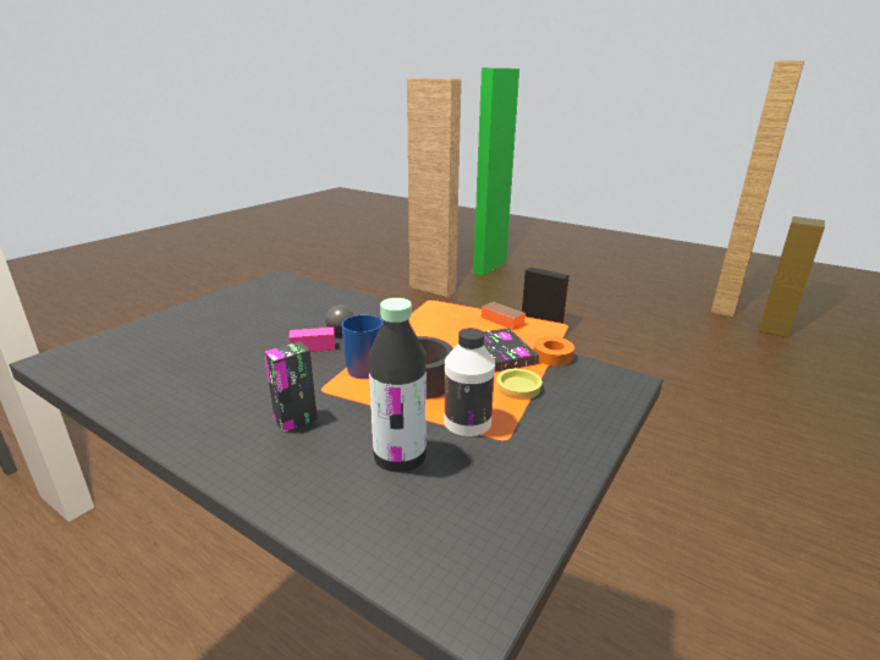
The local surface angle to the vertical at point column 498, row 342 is 90 deg.
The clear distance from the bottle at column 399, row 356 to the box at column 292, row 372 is 9.7 cm.
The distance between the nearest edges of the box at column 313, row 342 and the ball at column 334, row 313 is 1.4 cm.
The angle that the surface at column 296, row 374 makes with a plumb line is 0 deg.
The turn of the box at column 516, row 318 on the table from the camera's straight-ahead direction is 46 deg.
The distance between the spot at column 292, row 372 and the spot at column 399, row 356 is 16.5 cm.
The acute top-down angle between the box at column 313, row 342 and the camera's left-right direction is 11 deg.
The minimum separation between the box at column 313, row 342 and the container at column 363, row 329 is 5.6 cm.
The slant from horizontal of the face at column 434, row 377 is 90 deg.
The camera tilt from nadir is 64 deg.
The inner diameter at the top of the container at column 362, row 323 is 5.5 cm.
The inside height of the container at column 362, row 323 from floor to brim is 7.3 cm.
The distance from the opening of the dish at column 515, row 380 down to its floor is 1.1 cm.
